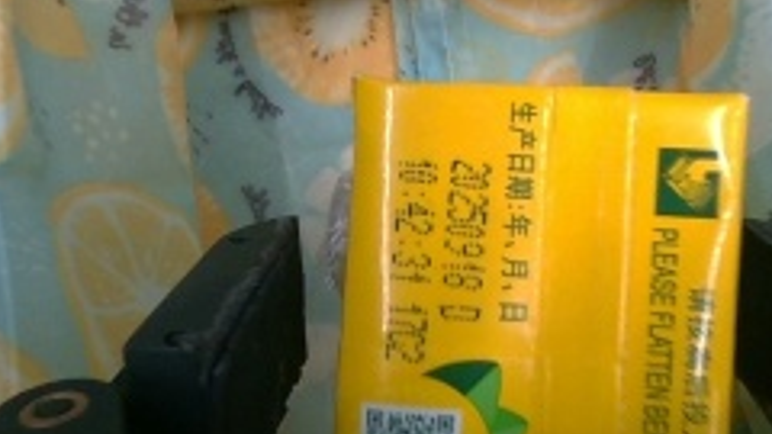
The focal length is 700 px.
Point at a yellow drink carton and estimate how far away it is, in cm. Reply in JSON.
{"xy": [542, 319], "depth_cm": 8.1}
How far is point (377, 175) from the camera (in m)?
0.081
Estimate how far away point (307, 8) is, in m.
0.175
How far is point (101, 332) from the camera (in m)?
0.119
